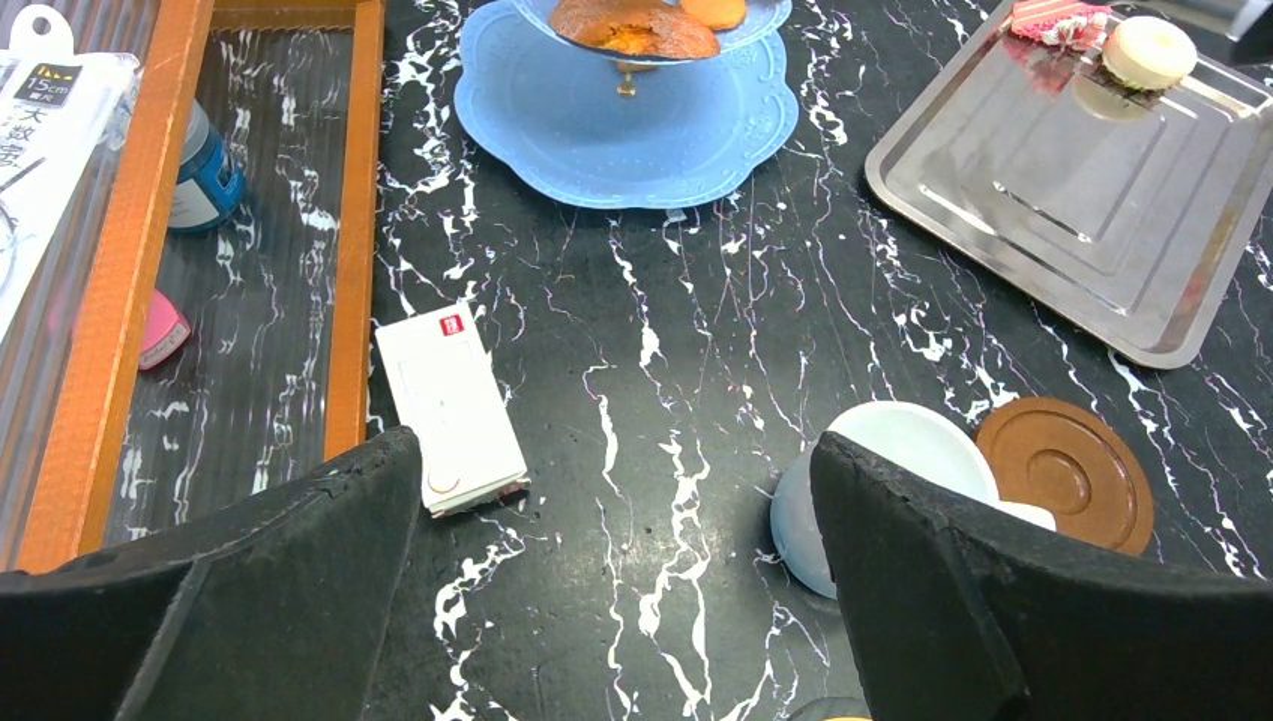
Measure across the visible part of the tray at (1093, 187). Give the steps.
True size ≈ 25.9 cm
Opposite edges: (947, 65), (1241, 252)
Size in the image = √((1241 − 947)² + (252 − 65)²) = 348 px
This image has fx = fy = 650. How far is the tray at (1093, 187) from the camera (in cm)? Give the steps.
Distance from the camera = focal length × true size / size in the image = 650 × 25.9 / 348 = 48.4 cm
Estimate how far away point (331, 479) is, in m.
0.107
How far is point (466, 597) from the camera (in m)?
0.345
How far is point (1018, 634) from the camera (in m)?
0.073
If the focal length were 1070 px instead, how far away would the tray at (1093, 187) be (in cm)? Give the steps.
Distance from the camera = focal length × true size / size in the image = 1070 × 25.9 / 348 = 79.6 cm
